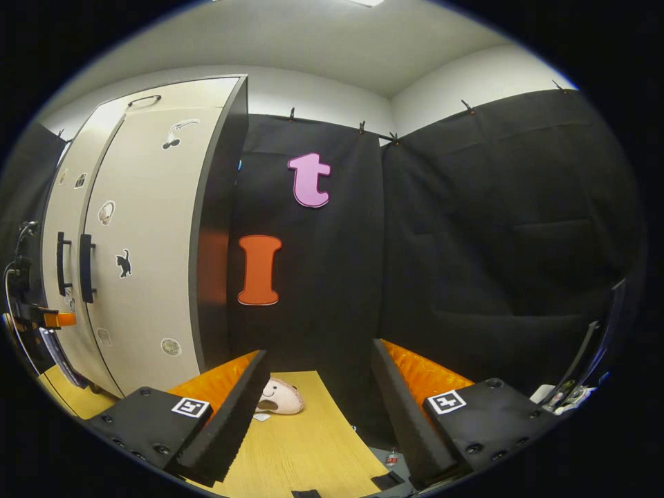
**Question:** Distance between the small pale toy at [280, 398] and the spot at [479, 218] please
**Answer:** approximately 1032 millimetres

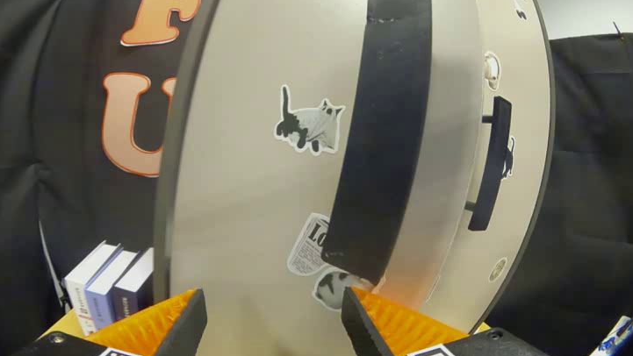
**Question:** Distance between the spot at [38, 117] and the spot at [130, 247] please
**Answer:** approximately 546 millimetres

